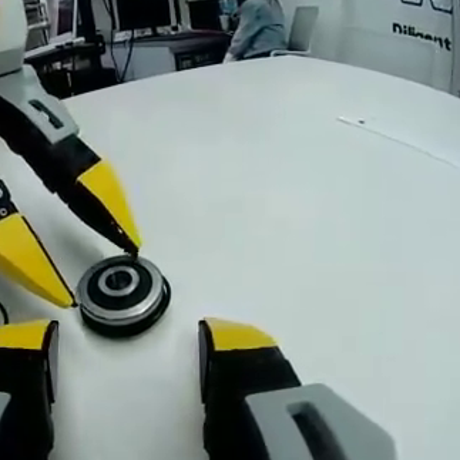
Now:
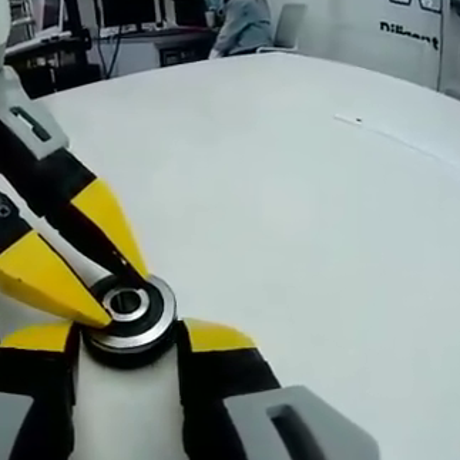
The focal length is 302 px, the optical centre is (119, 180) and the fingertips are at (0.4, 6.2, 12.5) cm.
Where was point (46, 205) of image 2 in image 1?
[57, 182]
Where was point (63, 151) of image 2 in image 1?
[73, 137]
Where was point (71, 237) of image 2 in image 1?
[78, 209]
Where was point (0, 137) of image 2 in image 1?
[20, 124]
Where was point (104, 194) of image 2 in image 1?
[107, 174]
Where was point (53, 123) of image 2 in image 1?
[65, 113]
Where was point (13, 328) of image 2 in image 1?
[20, 307]
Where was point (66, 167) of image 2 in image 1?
[75, 150]
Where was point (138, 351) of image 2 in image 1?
[127, 323]
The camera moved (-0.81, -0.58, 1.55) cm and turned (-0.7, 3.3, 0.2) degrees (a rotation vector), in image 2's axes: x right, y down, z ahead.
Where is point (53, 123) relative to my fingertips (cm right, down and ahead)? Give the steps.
In image 1: (65, 113)
Lens distortion: too large to triangulate
Depth by eye ≈ 14.0 cm
Right of the camera ≈ -3.2 cm
Down from the camera ≈ -2.7 cm
From the fingertips = (right, down, depth) - fingertips = (-3.2, -2.7, 14.0) - (0.4, 6.2, 12.5) = (-3.6, -8.9, 1.5) cm
Would closing now pinch that exact spot? no
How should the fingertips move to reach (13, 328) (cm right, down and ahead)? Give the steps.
In image 1: (20, 307)
Lens distortion: too large to triangulate
Depth by eye ≈ 13.2 cm
Right of the camera ≈ -5.3 cm
Down from the camera ≈ 7.5 cm
From the fingertips = (right, down, depth) - fingertips = (-5.3, 7.5, 13.2) - (0.4, 6.2, 12.5) = (-5.7, 1.3, 0.7) cm
Would closing now pinch that exact spot? no
